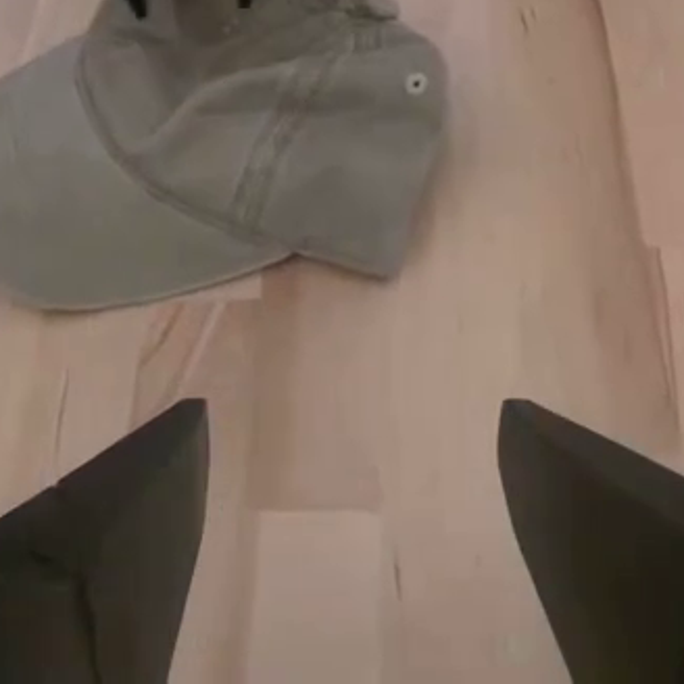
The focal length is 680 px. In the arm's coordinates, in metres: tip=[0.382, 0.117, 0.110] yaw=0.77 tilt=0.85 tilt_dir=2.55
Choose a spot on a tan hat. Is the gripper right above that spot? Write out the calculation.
Tan hat: at (207, 142)
Going straight down, the gripper lands at: (418, 535)
Offset right in the image ≈ -0.062 m
Offset up in the image ≈ 0.130 m
Image right, in the arm's axes = (cos(yaw), sin(yaw)) = (cos(0.77), sin(0.77)) = (0.718, 0.696)
Image up, in the arm's axes = (-sin(yaw), cos(yaw)) = (-0.696, 0.718)
Move = offset right · image right + offset up · image up = -0.062 · (0.718, 0.696) + 0.130 · (-0.696, 0.718) = (-0.135, 0.050) m
Target = tip + move = (0.382, 0.117) + (-0.135, 0.050) = (0.247, 0.167) m
Distance to move = √((-0.135)² + 0.050²) = 0.144 m
Lined up (within 0.02 m)? 0.144 ≥ 0.02, so no
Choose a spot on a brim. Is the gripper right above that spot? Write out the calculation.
Brim: at (55, 224)
Going straight down, the gripper lands at: (418, 535)
Offset right in the image ≈ -0.126 m
Offset up in the image ≈ 0.113 m
Image right, in the arm's axes = (cos(yaw), sin(yaw)) = (cos(0.77), sin(0.77)) = (0.718, 0.696)
Image up, in the arm's axes = (-sin(yaw), cos(yaw)) = (-0.696, 0.718)
Move = offset right · image right + offset up · image up = -0.126 · (0.718, 0.696) + 0.113 · (-0.696, 0.718) = (-0.169, -0.007) m
Target = tip + move = (0.382, 0.117) + (-0.169, -0.007) = (0.213, 0.110) m
Distance to move = √((-0.169)² + (-0.007)²) = 0.169 m
Lined up (within 0.02 m)? 0.169 ≥ 0.02, so no
